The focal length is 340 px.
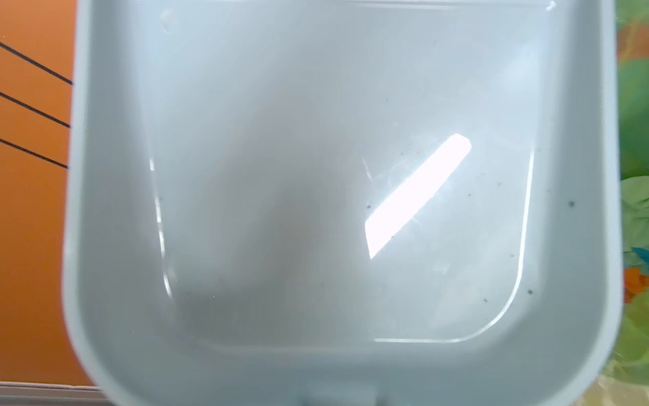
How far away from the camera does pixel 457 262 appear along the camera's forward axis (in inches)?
3.82

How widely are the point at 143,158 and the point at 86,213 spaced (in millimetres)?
20

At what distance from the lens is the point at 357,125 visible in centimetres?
9.9

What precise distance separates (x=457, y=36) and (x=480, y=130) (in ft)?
0.084

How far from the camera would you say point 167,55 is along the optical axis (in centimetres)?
9.9

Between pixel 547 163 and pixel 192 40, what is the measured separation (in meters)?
0.104

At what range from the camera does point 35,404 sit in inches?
18.97

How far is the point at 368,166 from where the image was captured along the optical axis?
99mm

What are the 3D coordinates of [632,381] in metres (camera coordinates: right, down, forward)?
(0.132, 0.071, 0.138)

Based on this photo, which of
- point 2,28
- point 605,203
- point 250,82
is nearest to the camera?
point 605,203

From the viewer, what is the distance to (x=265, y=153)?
0.100m

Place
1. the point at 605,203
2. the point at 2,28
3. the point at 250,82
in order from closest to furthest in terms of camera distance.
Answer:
the point at 605,203, the point at 250,82, the point at 2,28

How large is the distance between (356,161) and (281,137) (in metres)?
0.022

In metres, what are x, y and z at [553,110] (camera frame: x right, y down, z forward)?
(0.064, -0.024, 0.093)

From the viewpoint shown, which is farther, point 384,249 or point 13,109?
point 13,109

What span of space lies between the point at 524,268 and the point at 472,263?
0.015 meters

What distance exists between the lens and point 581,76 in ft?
0.285

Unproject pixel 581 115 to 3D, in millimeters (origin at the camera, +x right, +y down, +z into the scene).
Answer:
(68, -21, 87)

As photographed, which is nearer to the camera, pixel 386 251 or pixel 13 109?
pixel 386 251

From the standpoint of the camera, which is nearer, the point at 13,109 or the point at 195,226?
the point at 195,226

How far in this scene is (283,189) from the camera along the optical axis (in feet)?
0.326

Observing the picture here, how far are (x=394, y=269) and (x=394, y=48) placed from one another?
59 millimetres

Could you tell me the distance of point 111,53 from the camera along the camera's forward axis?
0.093 metres
